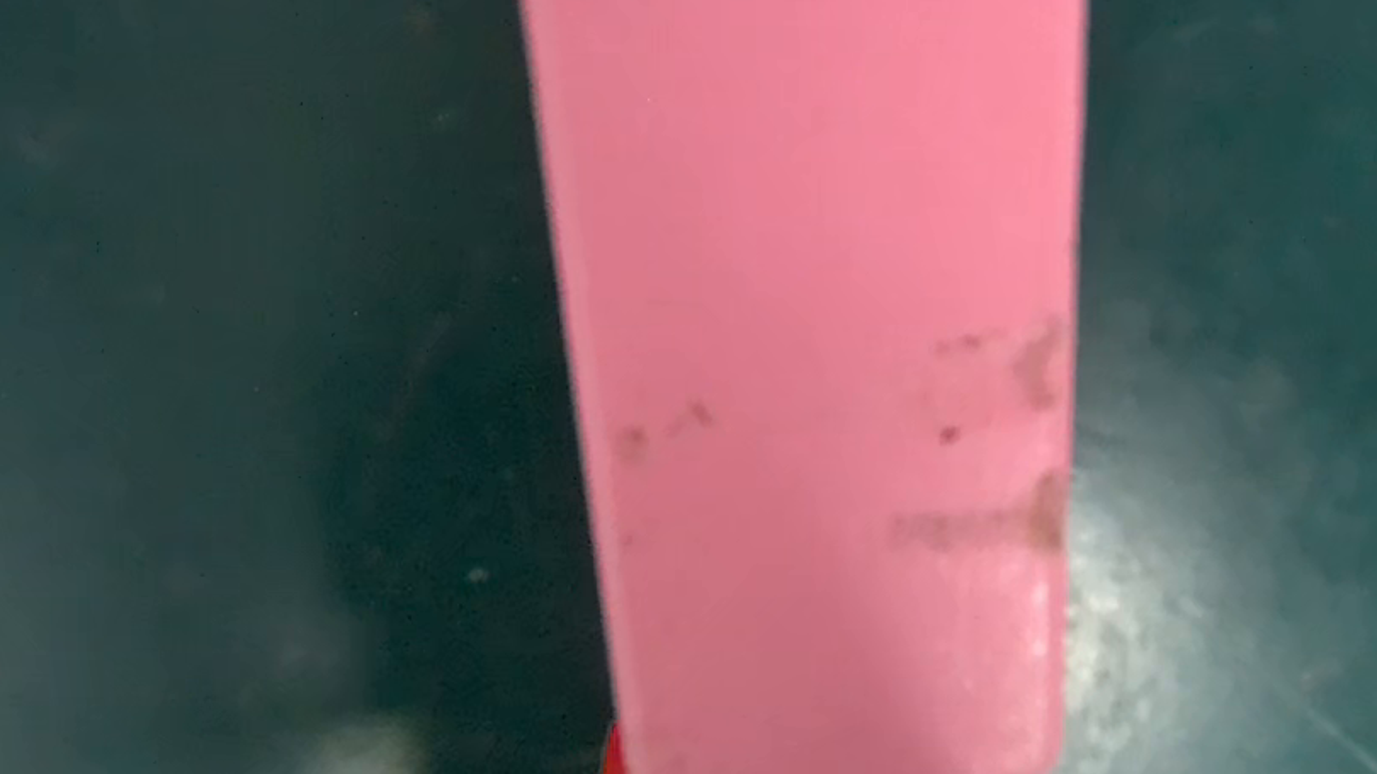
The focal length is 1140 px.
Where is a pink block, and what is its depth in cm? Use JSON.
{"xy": [816, 558], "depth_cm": 6.6}
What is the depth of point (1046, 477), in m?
0.066
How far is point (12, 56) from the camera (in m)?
0.064
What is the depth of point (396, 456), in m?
0.074
